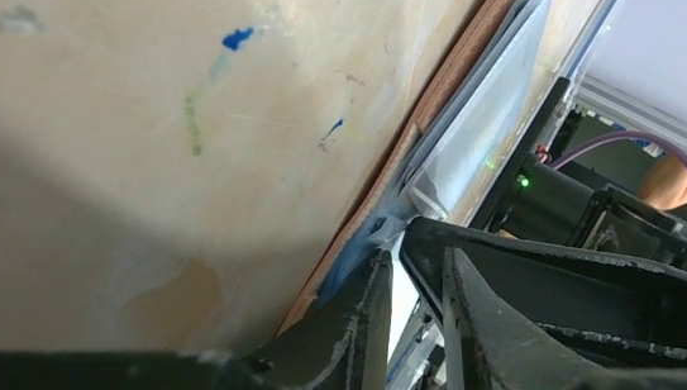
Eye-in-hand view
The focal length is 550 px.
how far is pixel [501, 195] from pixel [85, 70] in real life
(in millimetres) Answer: 386 mm
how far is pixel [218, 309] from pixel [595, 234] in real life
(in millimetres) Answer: 351 mm
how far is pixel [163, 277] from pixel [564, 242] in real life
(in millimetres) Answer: 374 mm
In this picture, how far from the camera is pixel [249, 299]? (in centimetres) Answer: 9.5 cm.
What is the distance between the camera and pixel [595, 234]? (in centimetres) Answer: Estimated at 37.5 cm.
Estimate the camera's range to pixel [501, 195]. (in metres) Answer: Pixel [501, 195] sits about 0.403 m away.
